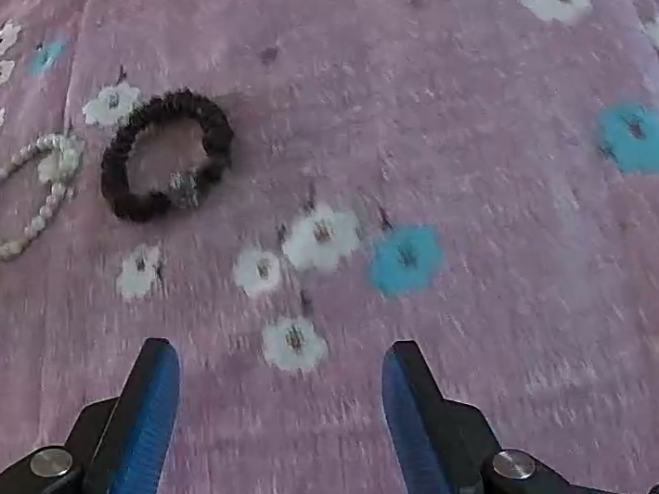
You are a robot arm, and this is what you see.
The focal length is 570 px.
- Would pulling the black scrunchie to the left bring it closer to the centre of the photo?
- no
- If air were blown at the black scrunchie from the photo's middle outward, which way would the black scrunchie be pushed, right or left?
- left
